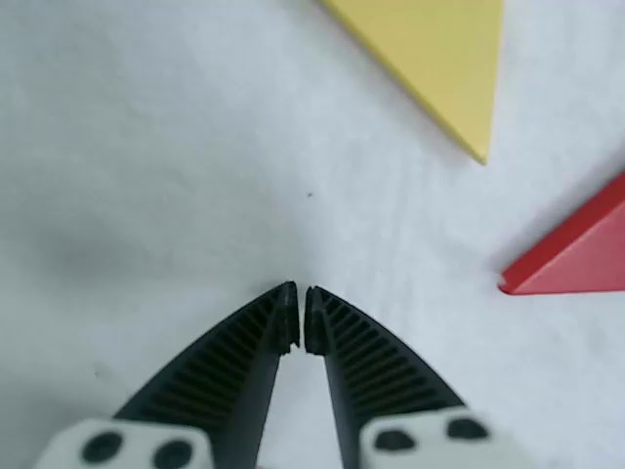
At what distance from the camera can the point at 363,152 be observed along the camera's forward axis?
0.363 feet

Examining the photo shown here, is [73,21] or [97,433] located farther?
[73,21]

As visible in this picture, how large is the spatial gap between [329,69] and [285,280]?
0.056m

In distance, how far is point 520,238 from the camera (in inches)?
4.69

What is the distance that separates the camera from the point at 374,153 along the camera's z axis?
111mm

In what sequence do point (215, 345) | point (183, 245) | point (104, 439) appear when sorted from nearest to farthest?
1. point (104, 439)
2. point (215, 345)
3. point (183, 245)

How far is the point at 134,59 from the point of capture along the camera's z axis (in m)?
0.103

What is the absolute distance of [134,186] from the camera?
0.114 metres

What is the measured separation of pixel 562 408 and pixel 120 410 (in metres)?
0.130

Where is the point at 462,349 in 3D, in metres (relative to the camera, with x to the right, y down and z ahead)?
(0.041, 0.034, 0.132)

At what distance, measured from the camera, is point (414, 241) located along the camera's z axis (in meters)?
0.119

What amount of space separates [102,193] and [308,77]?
61 mm

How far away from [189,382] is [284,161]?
0.184 feet

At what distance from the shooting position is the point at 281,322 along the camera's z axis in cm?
11.2

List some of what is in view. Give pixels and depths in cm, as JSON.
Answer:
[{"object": "yellow triangle", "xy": [438, 59], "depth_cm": 9.6}]

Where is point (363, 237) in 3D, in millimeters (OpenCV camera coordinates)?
(11, 1, 119)

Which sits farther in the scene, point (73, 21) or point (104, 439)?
point (73, 21)

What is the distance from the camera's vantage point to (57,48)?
0.102 m
